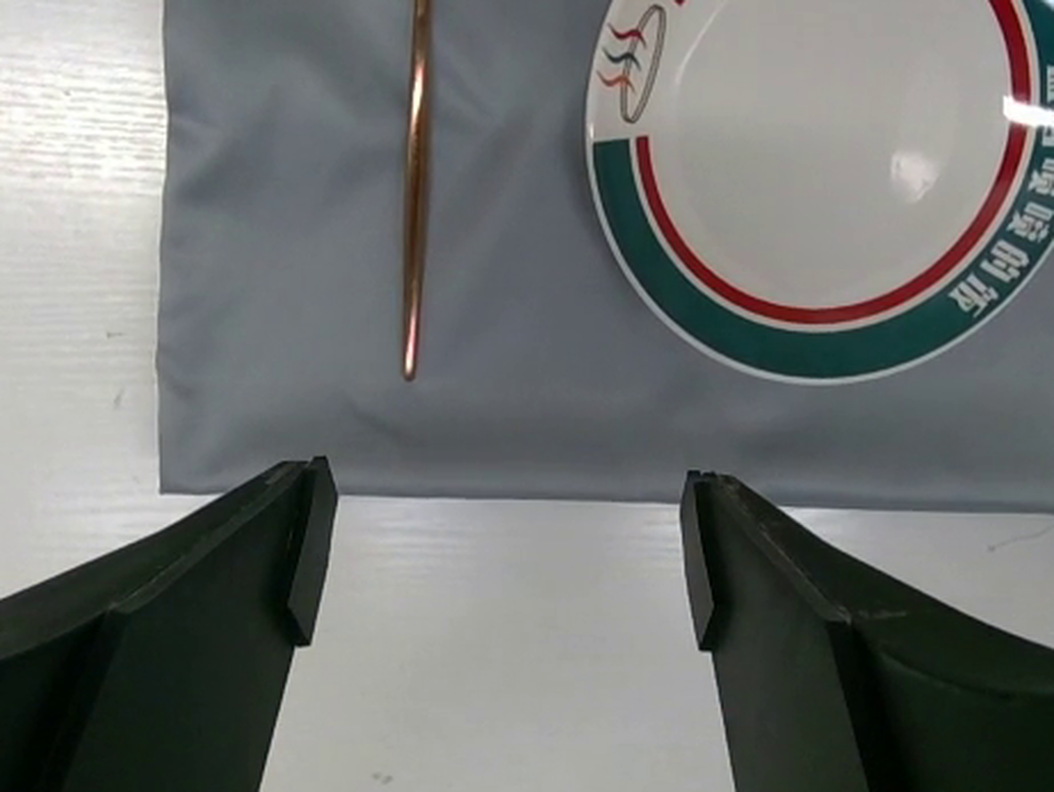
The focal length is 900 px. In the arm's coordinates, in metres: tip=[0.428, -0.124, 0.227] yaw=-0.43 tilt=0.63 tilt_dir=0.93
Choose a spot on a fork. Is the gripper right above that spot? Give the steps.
Fork: at (418, 106)
Spot straight below the gripper: (445, 291)
Offset right in the picture ≈ -0.009 m
Offset up in the picture ≈ 0.067 m
Picture right, in the arm's axes = (cos(yaw), sin(yaw)) = (cos(-0.43), sin(-0.43)) = (0.909, -0.417)
Picture up, in the arm's axes = (-sin(yaw), cos(yaw)) = (0.417, 0.909)
Move = offset right × picture right + offset up × picture up = -0.009 × (0.909, -0.417) + 0.067 × (0.417, 0.909) = (0.020, 0.065) m
Goal = tip + move = (0.428, -0.124) + (0.020, 0.065) = (0.448, -0.059) m
Length of the move = √(0.020² + 0.065²) = 0.068 m
Lined up (within 0.02 m)? 0.068 ≥ 0.02, so no
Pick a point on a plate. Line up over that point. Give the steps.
Plate: at (842, 94)
Spot straight below the gripper: (445, 291)
Offset right in the picture ≈ 0.152 m
Offset up in the picture ≈ 0.074 m
Picture right, in the arm's axes = (cos(yaw), sin(yaw)) = (cos(-0.43), sin(-0.43)) = (0.909, -0.417)
Picture up, in the arm's axes = (-sin(yaw), cos(yaw)) = (0.417, 0.909)
Move = offset right × picture right + offset up × picture up = 0.152 × (0.909, -0.417) + 0.074 × (0.417, 0.909) = (0.169, 0.004) m
Goal = tip + move = (0.428, -0.124) + (0.169, 0.004) = (0.597, -0.120) m
Length of the move = √(0.169² + 0.004²) = 0.169 m
Lined up to begin with (within 0.02 m)? 0.169 ≥ 0.02, so no
